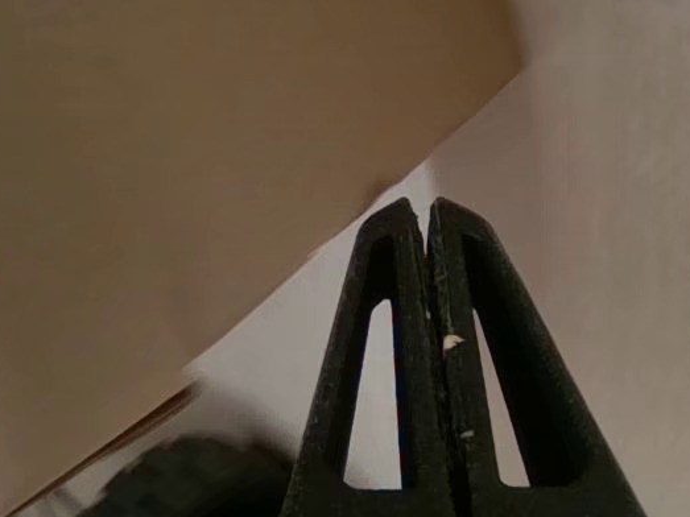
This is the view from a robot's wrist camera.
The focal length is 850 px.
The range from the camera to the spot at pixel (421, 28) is nineteen centimetres.
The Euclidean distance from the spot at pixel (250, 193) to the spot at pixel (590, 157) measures eleven centimetres.
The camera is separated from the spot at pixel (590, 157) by twenty-two centimetres.
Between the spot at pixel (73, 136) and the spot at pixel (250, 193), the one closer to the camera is the spot at pixel (73, 136).
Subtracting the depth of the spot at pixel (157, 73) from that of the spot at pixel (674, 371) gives twelve centimetres.
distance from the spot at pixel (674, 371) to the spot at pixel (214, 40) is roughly eighteen centimetres
